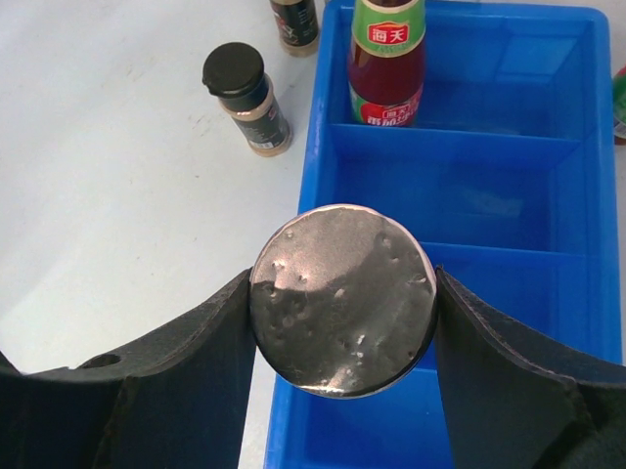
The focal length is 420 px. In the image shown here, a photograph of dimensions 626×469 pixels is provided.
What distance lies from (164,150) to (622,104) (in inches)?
14.89

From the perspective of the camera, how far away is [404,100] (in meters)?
0.275

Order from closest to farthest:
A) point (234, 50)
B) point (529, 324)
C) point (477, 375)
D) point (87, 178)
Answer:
1. point (477, 375)
2. point (234, 50)
3. point (529, 324)
4. point (87, 178)

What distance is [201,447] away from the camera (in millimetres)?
85

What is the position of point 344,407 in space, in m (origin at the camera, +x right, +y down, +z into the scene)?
(0.024, 0.131, 0.317)

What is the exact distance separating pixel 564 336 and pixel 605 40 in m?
0.206

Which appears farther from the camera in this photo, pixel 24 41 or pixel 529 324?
pixel 24 41

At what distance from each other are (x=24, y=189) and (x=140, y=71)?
150mm

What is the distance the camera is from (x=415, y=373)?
31.3 centimetres

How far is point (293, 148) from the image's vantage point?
0.376 meters

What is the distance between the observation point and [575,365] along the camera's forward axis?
67mm

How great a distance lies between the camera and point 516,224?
32.7 cm

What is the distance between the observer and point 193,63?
410mm

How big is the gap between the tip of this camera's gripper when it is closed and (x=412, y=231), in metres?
0.203

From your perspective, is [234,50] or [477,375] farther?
[234,50]

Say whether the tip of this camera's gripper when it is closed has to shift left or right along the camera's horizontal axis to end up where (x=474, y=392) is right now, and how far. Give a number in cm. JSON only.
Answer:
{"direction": "right", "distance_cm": 2.6}

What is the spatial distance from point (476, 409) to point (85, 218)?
0.382m

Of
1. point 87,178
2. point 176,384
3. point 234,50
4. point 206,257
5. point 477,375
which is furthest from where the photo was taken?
point 87,178

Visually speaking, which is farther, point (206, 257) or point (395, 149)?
point (206, 257)

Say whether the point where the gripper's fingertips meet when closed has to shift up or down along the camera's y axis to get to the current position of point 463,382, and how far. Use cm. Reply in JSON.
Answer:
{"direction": "down", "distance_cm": 2.1}

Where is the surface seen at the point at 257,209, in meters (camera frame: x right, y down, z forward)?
(-0.046, -0.021, 0.367)

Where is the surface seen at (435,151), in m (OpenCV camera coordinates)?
(0.096, -0.065, 0.322)

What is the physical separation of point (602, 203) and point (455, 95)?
163 millimetres

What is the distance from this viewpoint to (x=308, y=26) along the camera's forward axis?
36.3 cm

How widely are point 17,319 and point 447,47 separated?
420mm

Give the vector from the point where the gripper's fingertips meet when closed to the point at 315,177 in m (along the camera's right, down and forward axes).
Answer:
(-0.010, -0.054, 0.126)

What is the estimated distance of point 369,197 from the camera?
35.0 centimetres
